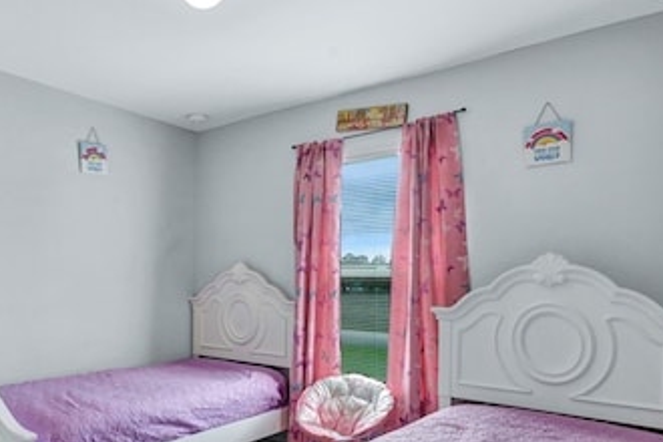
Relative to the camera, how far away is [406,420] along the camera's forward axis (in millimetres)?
3301

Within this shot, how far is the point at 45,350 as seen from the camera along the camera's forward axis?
3.28m

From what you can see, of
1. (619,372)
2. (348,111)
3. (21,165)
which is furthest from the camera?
(348,111)

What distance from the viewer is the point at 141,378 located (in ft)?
10.9

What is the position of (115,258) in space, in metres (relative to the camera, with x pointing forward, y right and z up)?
(3.84, -1.61, -0.28)

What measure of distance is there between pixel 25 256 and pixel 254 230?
1.68 metres

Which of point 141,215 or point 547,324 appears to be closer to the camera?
point 547,324

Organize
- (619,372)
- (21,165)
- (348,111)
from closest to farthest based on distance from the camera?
1. (619,372)
2. (21,165)
3. (348,111)

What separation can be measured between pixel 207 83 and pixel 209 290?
1621mm

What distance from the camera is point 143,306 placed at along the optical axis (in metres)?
4.03

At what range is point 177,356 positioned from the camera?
168 inches

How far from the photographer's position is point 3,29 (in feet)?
8.79

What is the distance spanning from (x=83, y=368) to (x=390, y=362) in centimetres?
211

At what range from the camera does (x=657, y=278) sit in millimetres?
2860

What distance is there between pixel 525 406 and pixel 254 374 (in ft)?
5.55

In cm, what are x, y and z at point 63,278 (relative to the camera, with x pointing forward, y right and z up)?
(345, -184, -39)

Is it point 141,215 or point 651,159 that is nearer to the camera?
point 651,159

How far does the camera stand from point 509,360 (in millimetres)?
2915

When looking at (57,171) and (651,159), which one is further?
(57,171)

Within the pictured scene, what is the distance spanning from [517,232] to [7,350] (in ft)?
10.2

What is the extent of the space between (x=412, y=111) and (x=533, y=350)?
1617mm

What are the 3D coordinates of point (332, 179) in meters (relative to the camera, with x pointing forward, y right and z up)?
(3.84, -0.02, 0.26)

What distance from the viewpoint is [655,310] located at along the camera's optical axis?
2641 mm
